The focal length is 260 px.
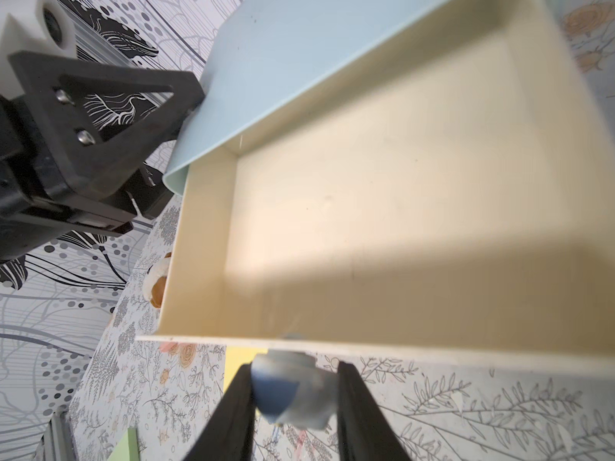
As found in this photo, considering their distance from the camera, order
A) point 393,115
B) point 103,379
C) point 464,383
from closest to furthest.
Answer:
point 393,115
point 464,383
point 103,379

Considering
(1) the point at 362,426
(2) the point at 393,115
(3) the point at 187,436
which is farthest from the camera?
(3) the point at 187,436

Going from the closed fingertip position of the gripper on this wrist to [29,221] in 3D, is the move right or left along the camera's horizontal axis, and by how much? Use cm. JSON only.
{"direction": "left", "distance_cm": 13.0}

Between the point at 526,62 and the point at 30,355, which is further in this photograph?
the point at 30,355

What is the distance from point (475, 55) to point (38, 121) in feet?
0.639

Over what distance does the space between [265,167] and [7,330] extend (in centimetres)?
69.5

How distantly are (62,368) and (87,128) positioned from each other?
707mm

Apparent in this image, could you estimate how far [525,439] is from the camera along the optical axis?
141 mm

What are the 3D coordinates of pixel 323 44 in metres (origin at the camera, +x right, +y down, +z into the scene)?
(0.006, -0.065, 0.098)

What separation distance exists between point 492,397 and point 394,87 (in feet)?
0.563

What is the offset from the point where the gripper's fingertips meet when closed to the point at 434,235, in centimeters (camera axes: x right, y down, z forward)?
(5.2, -4.9, 0.5)

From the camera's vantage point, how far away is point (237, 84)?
0.131m

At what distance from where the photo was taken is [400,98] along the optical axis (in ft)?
0.420

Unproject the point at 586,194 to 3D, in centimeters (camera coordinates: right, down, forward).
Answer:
(7.8, -0.9, 7.6)

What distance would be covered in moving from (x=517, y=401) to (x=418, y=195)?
0.130 m

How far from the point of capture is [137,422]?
0.353 m

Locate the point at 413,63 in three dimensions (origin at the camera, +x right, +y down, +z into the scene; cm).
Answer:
(5.1, -7.6, 12.8)

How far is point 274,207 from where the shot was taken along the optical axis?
15.9 centimetres

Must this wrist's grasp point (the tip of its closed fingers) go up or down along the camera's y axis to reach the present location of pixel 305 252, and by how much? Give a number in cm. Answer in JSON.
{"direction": "up", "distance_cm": 4.0}

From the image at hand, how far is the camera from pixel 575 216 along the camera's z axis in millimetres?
77

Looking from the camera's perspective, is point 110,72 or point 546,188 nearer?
point 546,188

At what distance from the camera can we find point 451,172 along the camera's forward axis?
103mm

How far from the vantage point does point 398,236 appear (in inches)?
4.27

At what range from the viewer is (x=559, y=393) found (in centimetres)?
14.0

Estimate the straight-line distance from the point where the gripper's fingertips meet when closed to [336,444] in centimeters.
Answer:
14.1

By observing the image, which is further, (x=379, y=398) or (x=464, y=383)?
(x=379, y=398)

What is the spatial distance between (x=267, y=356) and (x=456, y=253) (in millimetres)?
75
